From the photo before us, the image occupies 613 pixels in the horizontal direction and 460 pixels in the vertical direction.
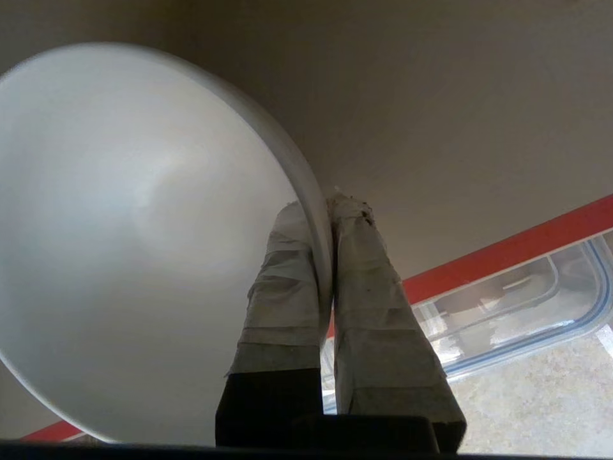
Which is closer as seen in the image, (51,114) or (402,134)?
(51,114)

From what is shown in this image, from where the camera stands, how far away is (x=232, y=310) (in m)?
0.162

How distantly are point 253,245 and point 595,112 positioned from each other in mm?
123

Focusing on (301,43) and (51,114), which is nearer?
(51,114)

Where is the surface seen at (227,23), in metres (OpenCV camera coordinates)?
(-0.035, -0.091, 0.178)

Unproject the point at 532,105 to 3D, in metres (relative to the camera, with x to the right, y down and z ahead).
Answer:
(0.076, -0.042, 0.140)

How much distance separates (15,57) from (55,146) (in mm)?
139

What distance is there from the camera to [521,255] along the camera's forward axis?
14.2cm

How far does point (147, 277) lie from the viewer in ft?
0.548

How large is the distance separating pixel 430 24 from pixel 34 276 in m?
0.174

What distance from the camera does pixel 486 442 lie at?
0.587 meters

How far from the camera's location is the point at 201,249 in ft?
0.535

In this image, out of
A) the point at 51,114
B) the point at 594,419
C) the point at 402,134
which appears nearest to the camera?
the point at 51,114

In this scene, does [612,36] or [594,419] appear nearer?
[612,36]

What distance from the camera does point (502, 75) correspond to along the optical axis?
0.143 metres

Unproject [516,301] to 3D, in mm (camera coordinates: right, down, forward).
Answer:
(158, 53, 313)

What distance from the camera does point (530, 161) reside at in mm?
140

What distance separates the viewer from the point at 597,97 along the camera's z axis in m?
0.134

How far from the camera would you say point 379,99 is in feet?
0.515

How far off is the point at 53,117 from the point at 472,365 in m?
0.319

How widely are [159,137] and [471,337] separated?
28.0 cm

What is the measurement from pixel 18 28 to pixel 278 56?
168 mm

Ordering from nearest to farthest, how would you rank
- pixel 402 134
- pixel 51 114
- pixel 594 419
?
pixel 51 114 → pixel 402 134 → pixel 594 419
